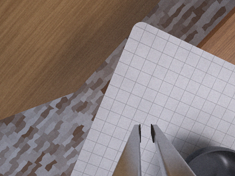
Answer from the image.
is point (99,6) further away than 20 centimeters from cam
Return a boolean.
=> true
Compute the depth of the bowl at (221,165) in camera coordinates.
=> 22.0 centimeters or so.
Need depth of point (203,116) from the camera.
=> 21.6 centimeters or so.
